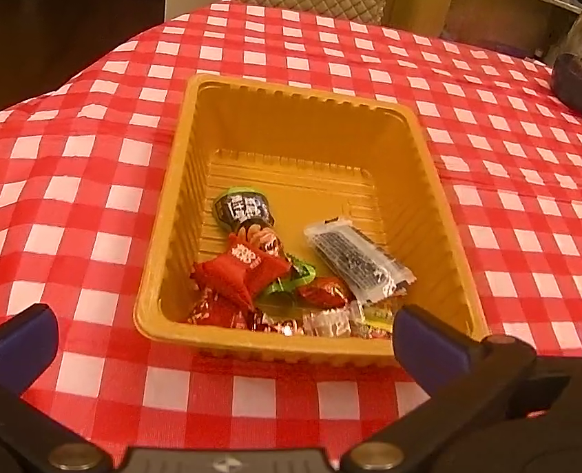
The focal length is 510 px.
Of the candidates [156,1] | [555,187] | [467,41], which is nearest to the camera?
[555,187]

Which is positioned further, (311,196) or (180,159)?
(311,196)

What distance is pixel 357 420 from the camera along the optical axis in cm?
32.1

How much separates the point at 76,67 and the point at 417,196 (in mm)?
1878

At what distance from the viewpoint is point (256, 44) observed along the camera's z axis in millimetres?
645

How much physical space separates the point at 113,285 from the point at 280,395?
0.464 ft

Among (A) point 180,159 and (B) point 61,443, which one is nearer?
(B) point 61,443

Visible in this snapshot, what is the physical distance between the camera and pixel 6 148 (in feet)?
1.421

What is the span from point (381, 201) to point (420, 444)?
0.413m

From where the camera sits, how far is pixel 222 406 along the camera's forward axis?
12.19 inches

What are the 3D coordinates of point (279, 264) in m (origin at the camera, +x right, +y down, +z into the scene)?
(-0.008, 0.019, 0.345)

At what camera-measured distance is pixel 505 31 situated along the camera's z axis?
1543 millimetres

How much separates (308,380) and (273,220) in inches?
5.55

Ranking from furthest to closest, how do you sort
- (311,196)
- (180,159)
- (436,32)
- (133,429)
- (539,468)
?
(436,32) → (311,196) → (180,159) → (133,429) → (539,468)

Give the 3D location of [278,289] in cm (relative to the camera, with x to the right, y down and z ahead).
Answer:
(-0.8, 3.7, 35.9)

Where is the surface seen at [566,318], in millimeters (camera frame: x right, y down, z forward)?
(255, 80, 421)

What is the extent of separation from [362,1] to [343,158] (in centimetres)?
97.7

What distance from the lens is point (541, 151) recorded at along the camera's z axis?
0.614 metres

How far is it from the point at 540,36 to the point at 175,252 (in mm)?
1686

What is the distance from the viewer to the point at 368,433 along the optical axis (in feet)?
1.040

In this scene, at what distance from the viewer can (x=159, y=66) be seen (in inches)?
22.40

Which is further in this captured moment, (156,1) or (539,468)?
(156,1)

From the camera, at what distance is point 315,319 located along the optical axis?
0.340 m
